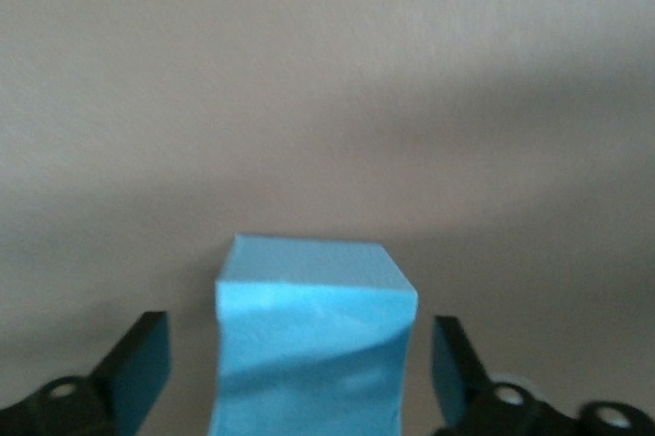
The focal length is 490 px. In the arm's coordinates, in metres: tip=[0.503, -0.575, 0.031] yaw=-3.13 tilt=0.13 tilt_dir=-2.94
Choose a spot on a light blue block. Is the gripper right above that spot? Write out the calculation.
Light blue block: at (309, 360)
Where the gripper would land: (301, 348)
Offset right in the picture ≈ 0.001 m
Offset up in the picture ≈ 0.005 m (measured parallel to the ground, though from here the point appears below the landing spot)
Picture right, in the arm's axes = (cos(yaw), sin(yaw)) = (cos(-3.13), sin(-3.13)) = (-1.000, -0.012)
Picture up, in the arm's axes = (-sin(yaw), cos(yaw)) = (0.012, -1.000)
Move = offset right × picture right + offset up × picture up = 0.001 × (-1.000, -0.012) + 0.005 × (0.012, -1.000) = (-0.001, -0.005) m
New position = tip + move = (0.503, -0.575) + (-0.001, -0.005) = (0.502, -0.580) m
Length of the move = √((-0.001)² + (-0.005)²) = 0.005 m
Lined up (within 0.02 m)? 0.005 < 0.02, so yes
